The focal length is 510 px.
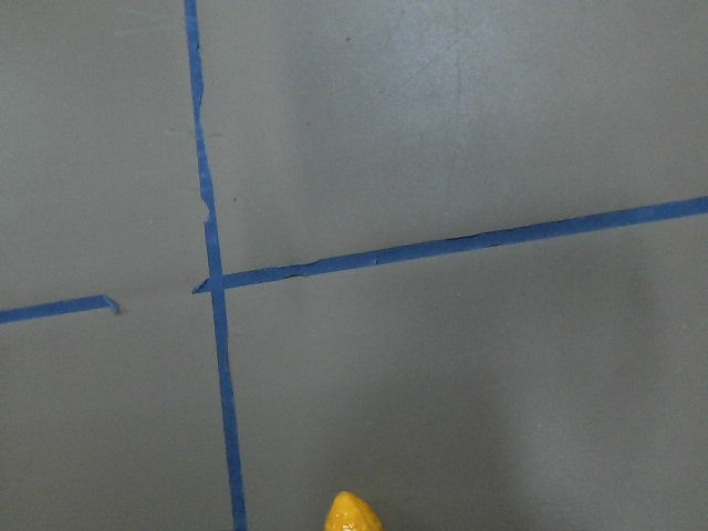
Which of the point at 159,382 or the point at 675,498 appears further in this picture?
the point at 159,382

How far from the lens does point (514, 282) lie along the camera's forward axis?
323 millimetres

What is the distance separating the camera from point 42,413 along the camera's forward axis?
1.247 ft

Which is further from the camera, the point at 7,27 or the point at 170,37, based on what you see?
the point at 7,27

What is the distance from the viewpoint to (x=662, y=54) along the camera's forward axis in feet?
1.04

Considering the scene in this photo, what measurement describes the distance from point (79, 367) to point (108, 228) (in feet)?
0.35

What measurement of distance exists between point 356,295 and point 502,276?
3.74 inches

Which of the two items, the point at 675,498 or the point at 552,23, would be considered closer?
the point at 675,498

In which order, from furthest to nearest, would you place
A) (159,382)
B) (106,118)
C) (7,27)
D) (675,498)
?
(7,27)
(106,118)
(159,382)
(675,498)

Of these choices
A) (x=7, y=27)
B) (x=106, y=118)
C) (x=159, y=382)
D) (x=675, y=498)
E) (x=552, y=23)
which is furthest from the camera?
(x=7, y=27)

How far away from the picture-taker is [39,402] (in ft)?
1.25

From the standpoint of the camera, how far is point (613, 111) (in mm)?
320

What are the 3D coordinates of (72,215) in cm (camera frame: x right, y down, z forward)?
(-21.6, -3.7, 39.0)

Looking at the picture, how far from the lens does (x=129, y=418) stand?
0.37m

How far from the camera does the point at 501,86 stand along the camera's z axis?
1.097ft

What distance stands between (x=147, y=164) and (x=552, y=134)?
28.6cm

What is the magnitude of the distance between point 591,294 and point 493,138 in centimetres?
11.6

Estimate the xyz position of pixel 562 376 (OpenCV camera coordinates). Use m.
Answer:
(0.127, 0.069, 0.313)

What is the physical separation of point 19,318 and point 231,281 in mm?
176

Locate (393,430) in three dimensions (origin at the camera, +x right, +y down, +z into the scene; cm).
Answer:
(2.4, 10.8, 33.0)

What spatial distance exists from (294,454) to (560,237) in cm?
22.2

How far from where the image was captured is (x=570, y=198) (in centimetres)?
32.0

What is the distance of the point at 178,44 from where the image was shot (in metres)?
0.39
